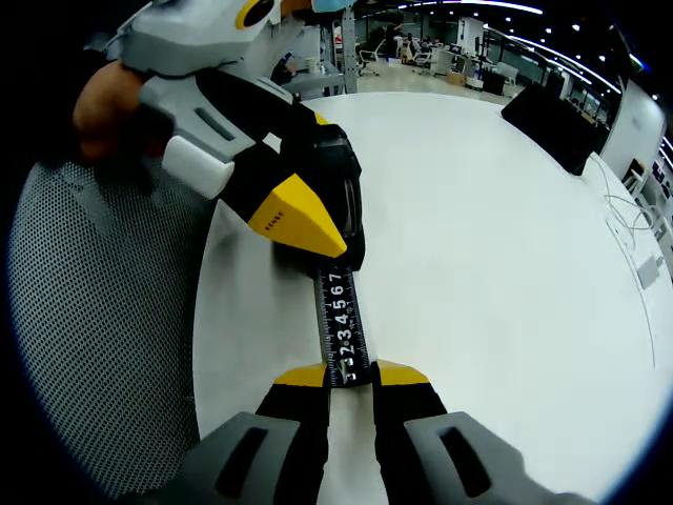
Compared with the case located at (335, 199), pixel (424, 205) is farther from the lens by 76 millimetres.
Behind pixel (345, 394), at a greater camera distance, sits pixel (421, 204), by 78 millimetres.
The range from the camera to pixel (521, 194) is 201 millimetres.
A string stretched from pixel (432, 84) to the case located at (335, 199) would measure 4113 millimetres.
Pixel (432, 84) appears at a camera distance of 2673 millimetres.
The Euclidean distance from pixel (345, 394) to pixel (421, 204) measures 167 millimetres.
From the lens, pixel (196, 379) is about 120 millimetres away.
